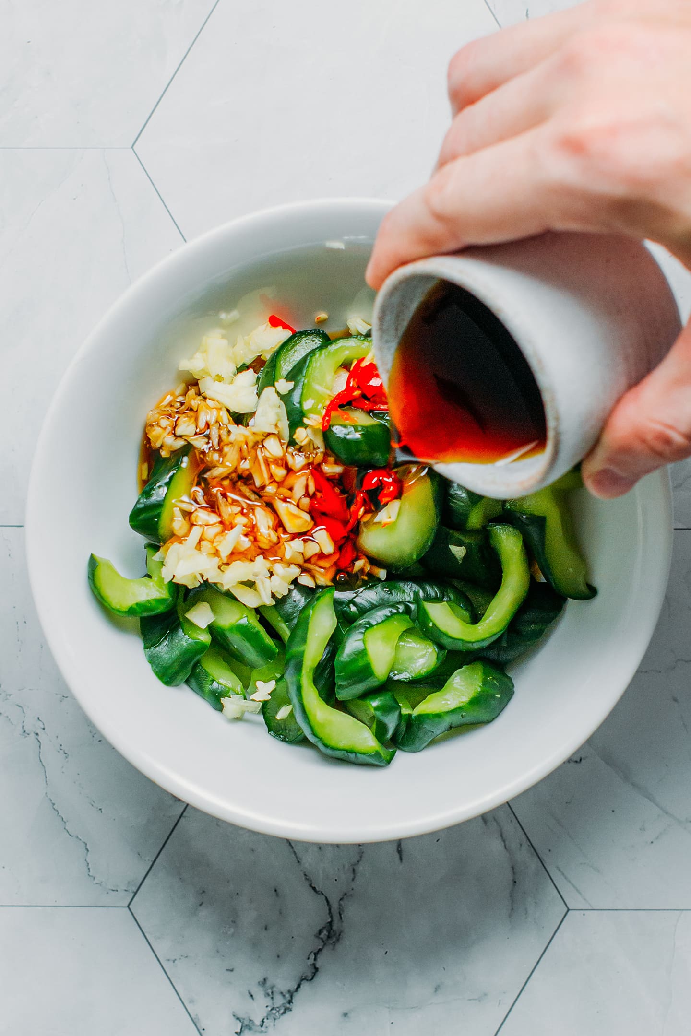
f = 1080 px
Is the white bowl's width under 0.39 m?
yes
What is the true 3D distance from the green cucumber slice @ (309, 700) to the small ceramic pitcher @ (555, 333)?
About 0.166 m.
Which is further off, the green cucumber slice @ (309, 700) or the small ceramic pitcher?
The green cucumber slice, I'd say.
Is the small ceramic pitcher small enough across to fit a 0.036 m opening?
no
